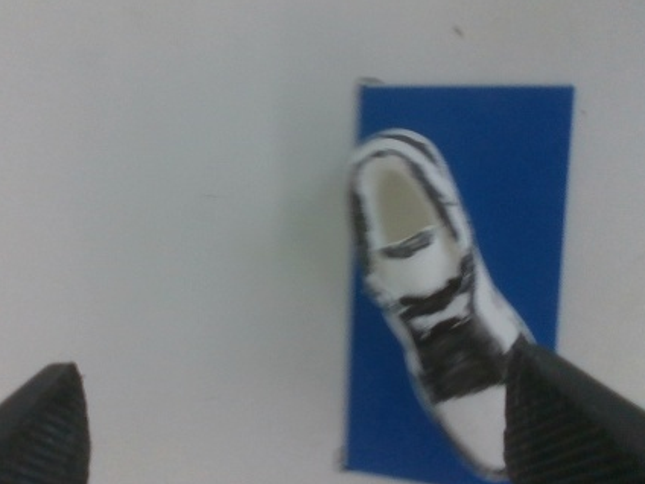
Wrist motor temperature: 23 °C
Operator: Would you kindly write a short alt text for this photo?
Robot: A white shoe with black markings rests on a blue rectangle, with dark gripper fingers at the lower edges.
Operator: In this picture, how far from the camera is the shoe at pixel (431, 286)? Report lengths in inches. Leave out the unit.
Robot: 11.5
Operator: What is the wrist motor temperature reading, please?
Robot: 23 °C
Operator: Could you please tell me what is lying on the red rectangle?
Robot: The rectangle is actually blue, and a white shoe with black markings is lying on it.
Operator: I'd like the distance from the camera to the spot at pixel (373, 168). Report lengths in inches. Leave out the unit.
Robot: 13.1
Operator: Distance of the spot at pixel (572, 463) from camera < 7 in? Write 1 for yes and 0 for no.
Robot: 1
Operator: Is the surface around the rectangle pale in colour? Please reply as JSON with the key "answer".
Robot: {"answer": "yes"}
Operator: Give an estimate of the distance between the mat at pixel (522, 175) and the spot at pixel (314, 338). Report lengths in inches. Leave out the unit.
Robot: 5.3
